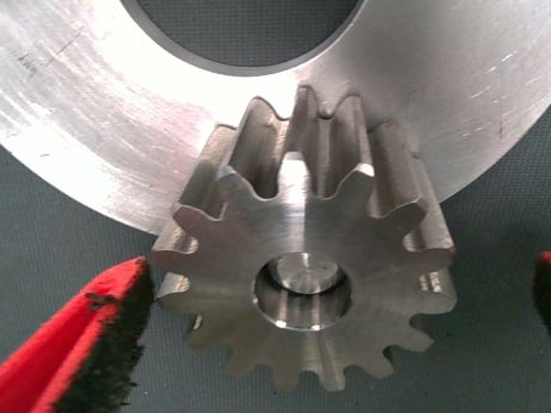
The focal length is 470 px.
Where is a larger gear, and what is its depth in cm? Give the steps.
Position in the image: (309, 250)
Edge pixels: (190, 181), (449, 312)
Size in the image = sqrt((449 - 190)^2 + (312 - 181)^2) = 290 px
Physical size: about 5.0 cm
Depth = focal length * physical size / size in the image = 470 * 5.0 / 290 = 8.1 cm
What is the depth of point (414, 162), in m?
0.09
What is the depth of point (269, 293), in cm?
8.5
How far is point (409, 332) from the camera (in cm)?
8.3
